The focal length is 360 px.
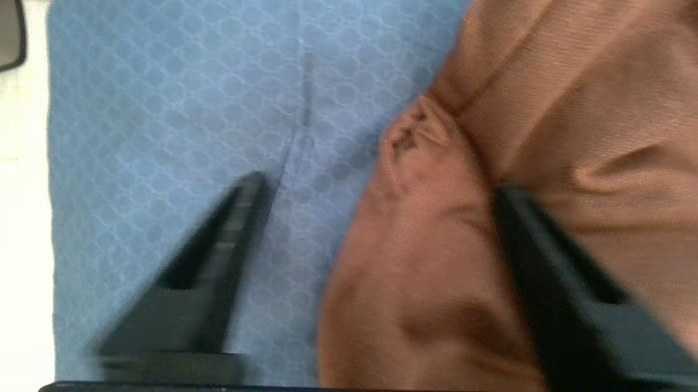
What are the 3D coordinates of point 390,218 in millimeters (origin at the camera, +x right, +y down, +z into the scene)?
(14, 6, 118)

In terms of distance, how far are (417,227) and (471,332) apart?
0.118 feet

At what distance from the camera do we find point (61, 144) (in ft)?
0.48

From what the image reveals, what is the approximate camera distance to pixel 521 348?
106 millimetres

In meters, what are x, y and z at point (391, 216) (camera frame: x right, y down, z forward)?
(0.014, 0.006, 0.118)

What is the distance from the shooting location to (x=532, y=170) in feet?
0.37

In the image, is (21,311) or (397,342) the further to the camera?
(21,311)

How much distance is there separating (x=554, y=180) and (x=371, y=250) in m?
0.06

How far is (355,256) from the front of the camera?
0.12m

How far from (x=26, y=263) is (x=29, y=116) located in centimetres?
31.1

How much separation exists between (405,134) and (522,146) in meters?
0.04

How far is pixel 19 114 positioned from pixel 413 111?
0.97 meters

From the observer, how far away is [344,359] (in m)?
0.12

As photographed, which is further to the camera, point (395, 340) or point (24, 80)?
point (24, 80)

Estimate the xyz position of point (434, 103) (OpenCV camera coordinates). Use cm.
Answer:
(2.9, -3.2, 11.9)

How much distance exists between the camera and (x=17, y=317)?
2.416 ft

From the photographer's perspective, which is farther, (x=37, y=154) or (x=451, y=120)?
(x=37, y=154)

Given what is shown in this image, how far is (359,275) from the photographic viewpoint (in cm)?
11.7

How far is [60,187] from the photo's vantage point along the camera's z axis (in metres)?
0.14

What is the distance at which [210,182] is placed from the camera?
13.3cm

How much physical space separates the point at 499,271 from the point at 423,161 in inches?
1.65
